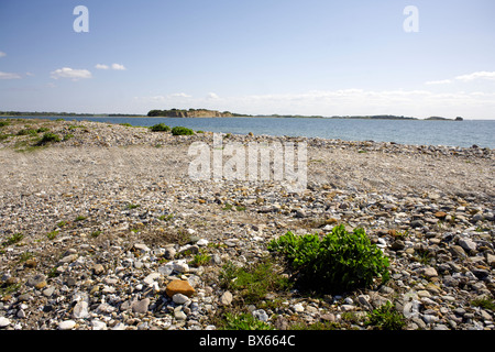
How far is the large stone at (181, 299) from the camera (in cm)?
436.7
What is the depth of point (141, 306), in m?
4.293
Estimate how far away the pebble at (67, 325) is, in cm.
393.8
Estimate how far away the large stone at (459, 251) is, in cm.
562.5
